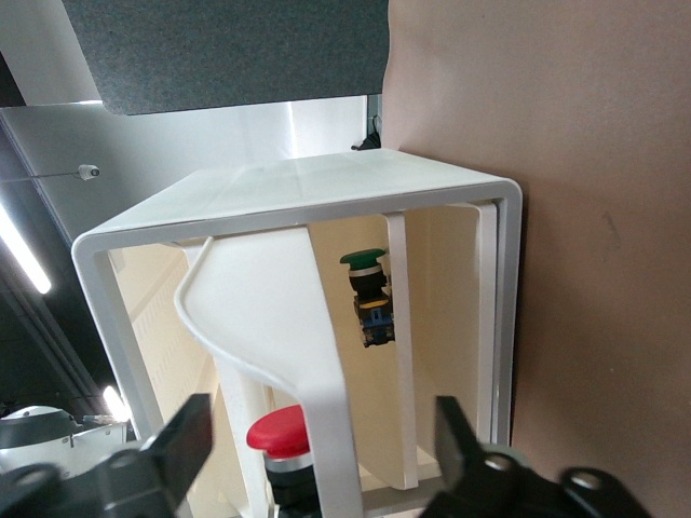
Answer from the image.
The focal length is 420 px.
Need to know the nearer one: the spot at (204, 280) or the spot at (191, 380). It looks like the spot at (204, 280) is nearer.
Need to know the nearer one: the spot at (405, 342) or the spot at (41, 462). It looks like the spot at (405, 342) is nearer.
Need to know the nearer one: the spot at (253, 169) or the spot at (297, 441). It looks like the spot at (297, 441) is nearer.
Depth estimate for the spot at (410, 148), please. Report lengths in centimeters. That's 54.8 cm.
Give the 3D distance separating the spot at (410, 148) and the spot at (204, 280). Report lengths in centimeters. Around 41.1 cm.
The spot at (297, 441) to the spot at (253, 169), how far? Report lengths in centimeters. Roughly 38.1 cm.
